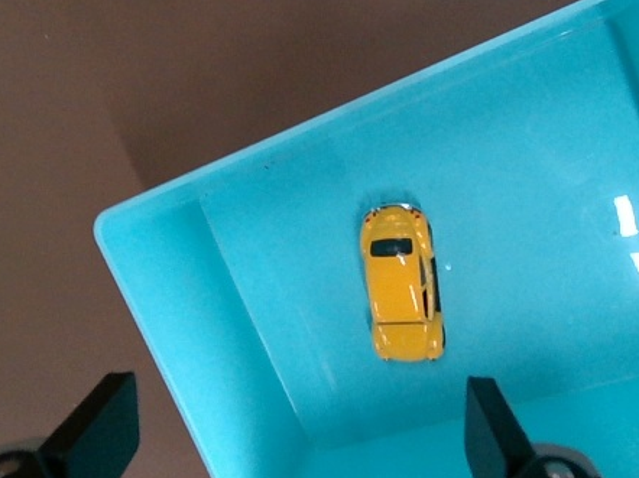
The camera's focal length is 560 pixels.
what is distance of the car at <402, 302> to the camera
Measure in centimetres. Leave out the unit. 34.8
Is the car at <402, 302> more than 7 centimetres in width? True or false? False.
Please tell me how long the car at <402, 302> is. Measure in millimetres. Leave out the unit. 103
